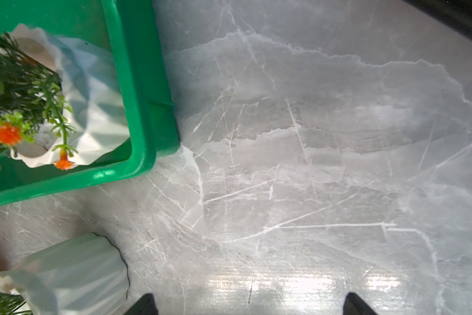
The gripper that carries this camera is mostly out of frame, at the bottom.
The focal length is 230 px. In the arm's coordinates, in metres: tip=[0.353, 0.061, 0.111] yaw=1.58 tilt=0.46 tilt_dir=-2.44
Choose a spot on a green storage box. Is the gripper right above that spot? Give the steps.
Green storage box: at (54, 11)
Spot straight below the gripper: (286, 228)
Error right in the picture ≈ -0.244 m
Error up in the picture ≈ 0.193 m
Picture right, in the arm's axes = (cos(yaw), sin(yaw)) = (cos(1.58), sin(1.58)) = (-0.009, 1.000)
Picture up, in the arm's axes = (-sin(yaw), cos(yaw)) = (-1.000, -0.009)
Move = error right * picture right + error up * picture up = -0.244 * (-0.009, 1.000) + 0.193 * (-1.000, -0.009) = (-0.191, -0.246) m
Goal = tip + move = (0.353, 0.061) + (-0.191, -0.246) = (0.162, -0.185) m
Length of the move = sqrt((-0.191)^2 + (-0.246)^2) = 0.311 m
Lined up (within 0.02 m)? 0.311 >= 0.02, so no
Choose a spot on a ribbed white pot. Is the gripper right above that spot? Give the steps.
Ribbed white pot: at (70, 280)
Spot straight below the gripper: (286, 228)
Error right in the picture ≈ -0.182 m
Error up in the picture ≈ -0.047 m
Picture right, in the arm's axes = (cos(yaw), sin(yaw)) = (cos(1.58), sin(1.58)) = (-0.009, 1.000)
Picture up, in the arm's axes = (-sin(yaw), cos(yaw)) = (-1.000, -0.009)
Move = error right * picture right + error up * picture up = -0.182 * (-0.009, 1.000) + (-0.047) * (-1.000, -0.009) = (0.049, -0.182) m
Goal = tip + move = (0.353, 0.061) + (0.049, -0.182) = (0.402, -0.121) m
Length of the move = sqrt(0.049^2 + (-0.182)^2) = 0.188 m
Lined up (within 0.02 m)? 0.188 >= 0.02, so no
